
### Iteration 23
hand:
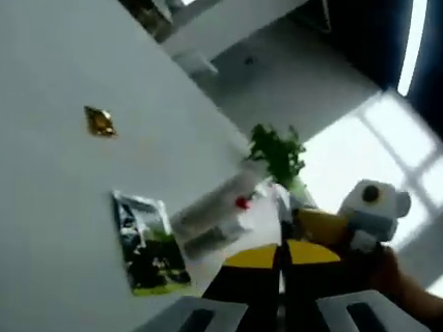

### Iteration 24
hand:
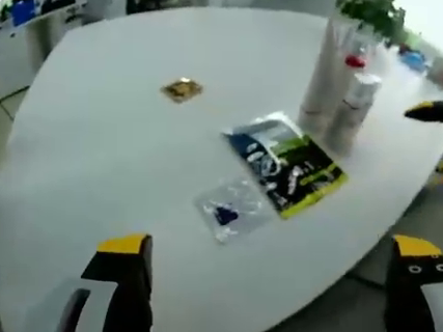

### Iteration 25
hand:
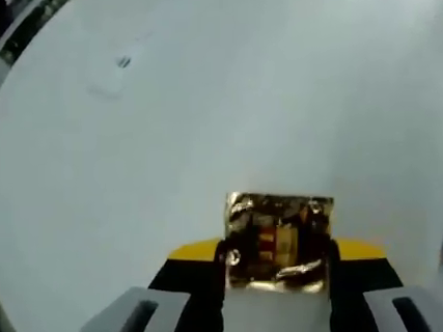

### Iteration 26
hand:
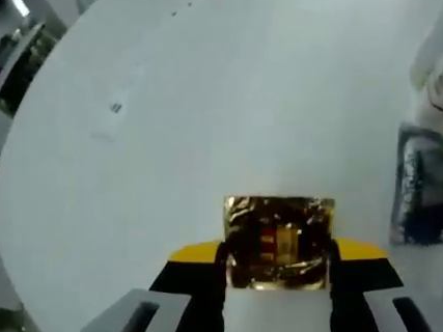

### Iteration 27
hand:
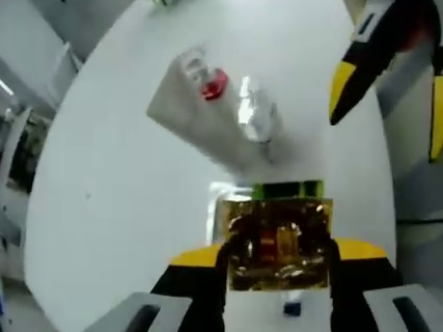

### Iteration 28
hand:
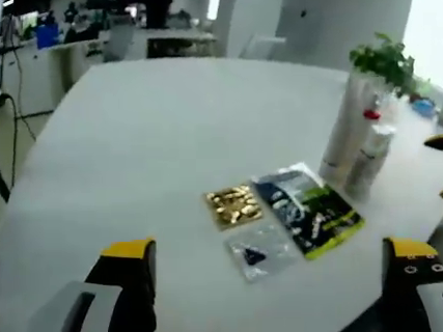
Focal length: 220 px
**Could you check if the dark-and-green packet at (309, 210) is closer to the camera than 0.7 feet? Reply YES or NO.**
NO

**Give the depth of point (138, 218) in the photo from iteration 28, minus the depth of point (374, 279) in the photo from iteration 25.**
0.7 feet

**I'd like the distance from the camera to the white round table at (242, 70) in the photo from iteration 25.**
0.6 feet

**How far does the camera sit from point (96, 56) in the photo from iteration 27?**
2.8 feet

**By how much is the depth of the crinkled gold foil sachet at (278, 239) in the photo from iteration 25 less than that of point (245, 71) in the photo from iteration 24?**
1.1 feet

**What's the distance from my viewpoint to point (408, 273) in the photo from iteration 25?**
0.3 feet

